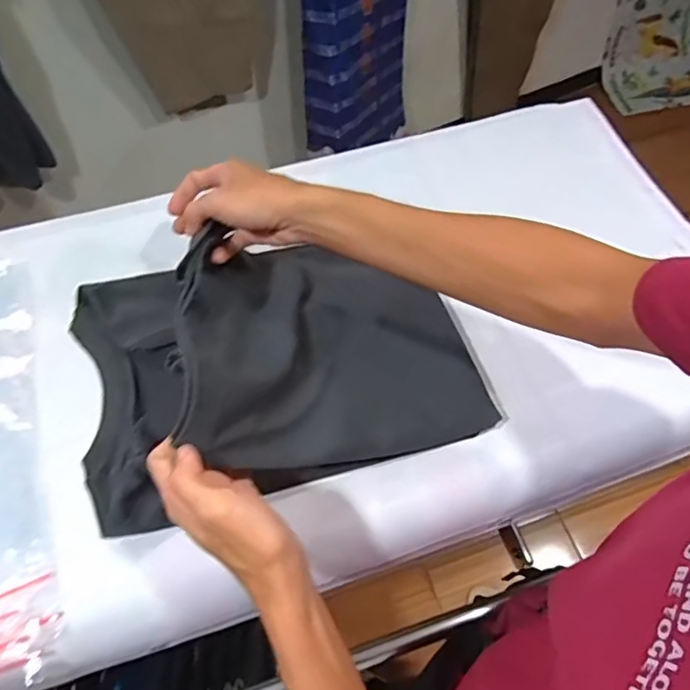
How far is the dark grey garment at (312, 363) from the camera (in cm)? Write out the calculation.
Endpoints: (83, 464), (469, 349)
True size ≈ 36.2 cm
Apparent size = √((469 − 83)² + (464 − 349)²) = 403 px
Focal length ≈ 540 px
Distance from the camera = focal length × true size / apparent size = 540 × 36.2 / 403 = 48.5 cm
